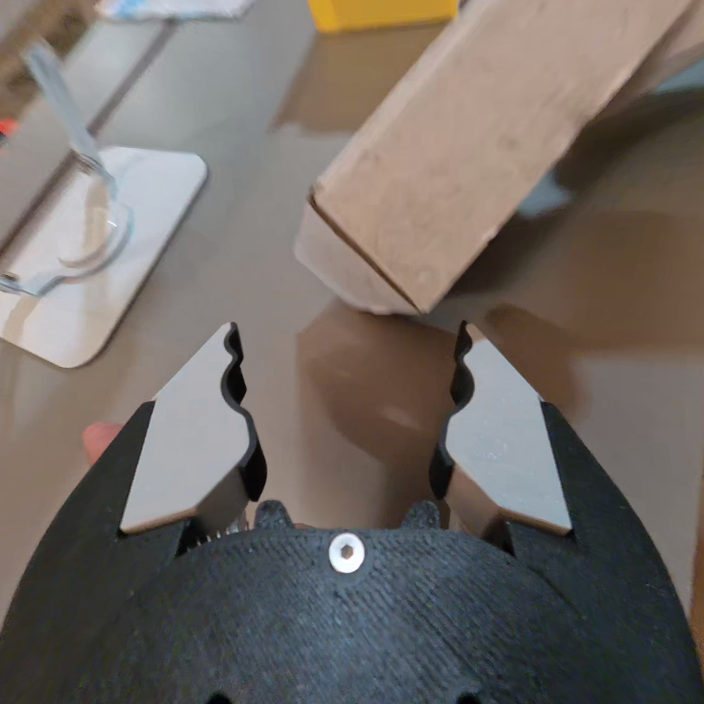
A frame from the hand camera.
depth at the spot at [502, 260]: 7.4 in
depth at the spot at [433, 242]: 4.0 in
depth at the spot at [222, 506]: 2.5 in
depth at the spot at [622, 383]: 6.0 in
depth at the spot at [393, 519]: 6.1 in
